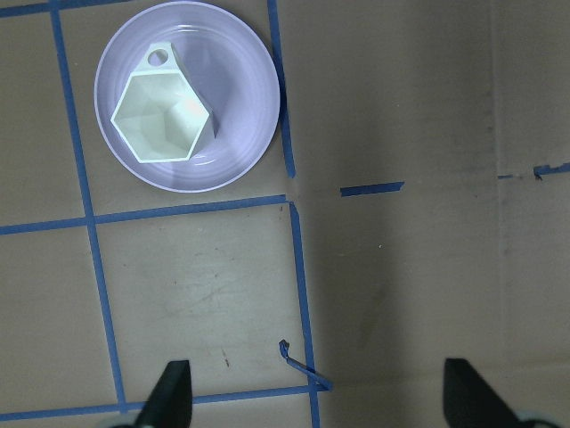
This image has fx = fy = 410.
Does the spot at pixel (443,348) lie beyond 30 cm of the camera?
Yep.
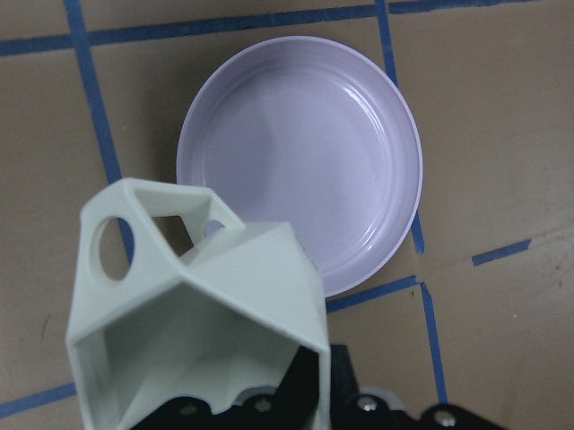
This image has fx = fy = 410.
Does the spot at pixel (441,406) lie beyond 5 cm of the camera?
Yep.
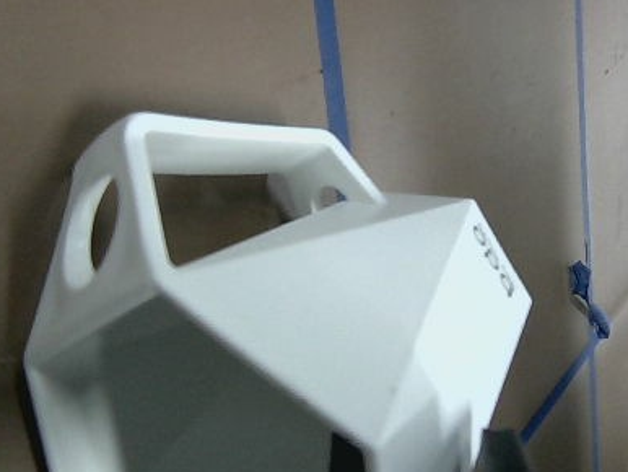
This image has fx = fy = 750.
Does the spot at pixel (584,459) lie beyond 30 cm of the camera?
Yep.
